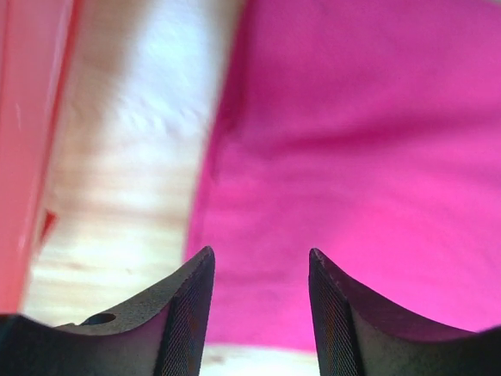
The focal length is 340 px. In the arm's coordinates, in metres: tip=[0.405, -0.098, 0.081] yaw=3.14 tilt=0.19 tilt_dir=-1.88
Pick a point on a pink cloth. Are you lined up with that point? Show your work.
Pink cloth: at (371, 144)
Spot straight below the gripper: (255, 174)
Error right in the picture ≈ 0.066 m
Error up in the picture ≈ 0.020 m
Picture right, in the arm's axes = (cos(yaw), sin(yaw)) = (cos(3.14), sin(3.14)) = (-1.000, 0.002)
Picture up, in the arm's axes = (-sin(yaw), cos(yaw)) = (-0.002, -1.000)
Move = error right × picture right + error up × picture up = 0.066 × (-1.000, 0.002) + 0.020 × (-0.002, -1.000) = (-0.066, -0.020) m
Goal = tip + move = (0.405, -0.098) + (-0.066, -0.020) = (0.339, -0.118) m
Distance to move = √((-0.066)² + (-0.020)²) = 0.069 m
Lined up (within 0.02 m)? 0.069 ≥ 0.02, so no
